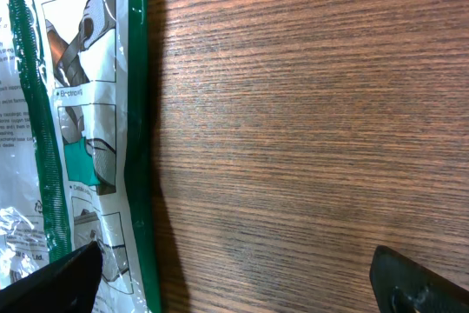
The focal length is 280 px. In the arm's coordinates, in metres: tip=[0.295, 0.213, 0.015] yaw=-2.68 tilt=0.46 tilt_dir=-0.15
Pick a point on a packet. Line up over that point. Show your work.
Packet: at (54, 52)
Going straight down, the gripper lands at: (260, 227)
Offset right in the picture ~ -0.101 m
Offset up in the picture ~ 0.076 m
Picture right, in the arm's axes = (cos(yaw), sin(yaw)) = (cos(-2.68), sin(-2.68)) = (-0.895, -0.445)
Picture up, in the arm's axes = (-sin(yaw), cos(yaw)) = (0.445, -0.895)
Move = offset right * picture right + offset up * picture up = -0.101 * (-0.895, -0.445) + 0.076 * (0.445, -0.895) = (0.124, -0.023) m
Goal = tip + move = (0.295, 0.213) + (0.124, -0.023) = (0.419, 0.190) m
Distance to move = sqrt(0.124**2 + (-0.023)**2) = 0.126 m
Lined up before moving (within 0.02 m)? 0.126 >= 0.02, so no
